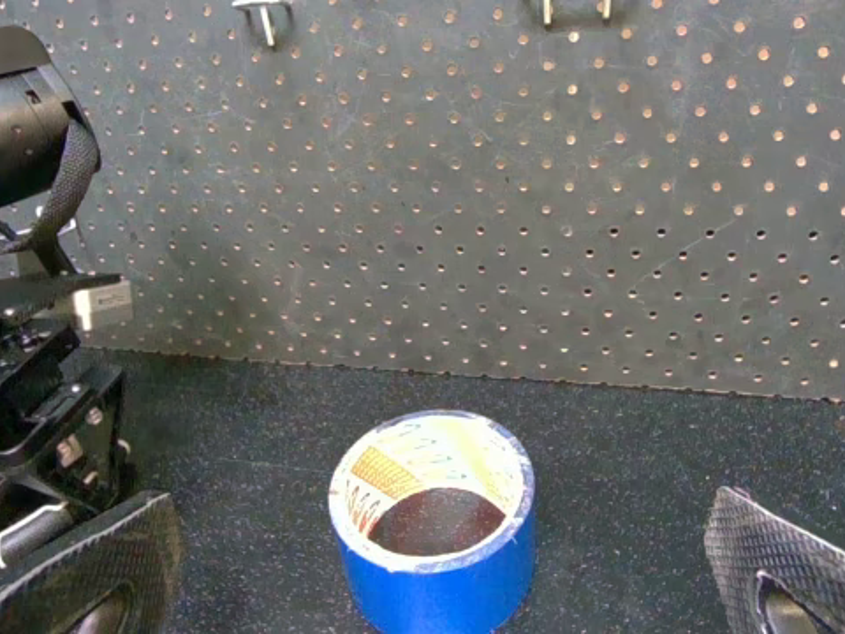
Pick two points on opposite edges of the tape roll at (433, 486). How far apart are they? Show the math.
True span ≈ 7.8 cm
Edges: (333, 523), (532, 519)
Apparent span = √((532 - 333)² + (523 - 519)²) = 199 px
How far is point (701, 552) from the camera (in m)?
0.26
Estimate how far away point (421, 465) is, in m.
0.29
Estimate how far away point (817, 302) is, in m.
0.32
